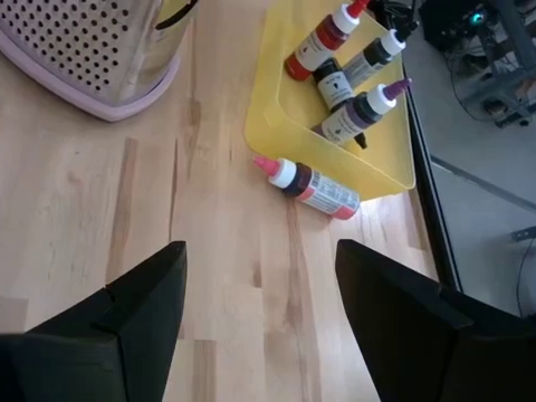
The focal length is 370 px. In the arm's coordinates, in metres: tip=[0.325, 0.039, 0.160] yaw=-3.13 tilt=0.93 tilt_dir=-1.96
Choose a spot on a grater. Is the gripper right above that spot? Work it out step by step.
Grater: pixel (95, 46)
Where the gripper would land: (131, 328)
Offset right in the image ~ -0.063 m
Offset up in the image ~ 0.162 m
Image right, in the arm's axes = (cos(yaw), sin(yaw)) = (cos(-3.13), sin(-3.13)) = (-1.000, -0.012)
Image up, in the arm's axes = (-sin(yaw), cos(yaw)) = (0.012, -1.000)
Move = offset right * image right + offset up * image up = -0.063 * (-1.000, -0.012) + 0.162 * (0.012, -1.000) = (0.065, -0.161) m
New position = tip + move = (0.325, 0.039) + (0.065, -0.161) = (0.390, -0.122) m
Length of the move = sqrt(0.065**2 + (-0.161)**2) = 0.174 m
Lined up (within 0.02 m)? 0.174 >= 0.02, so no
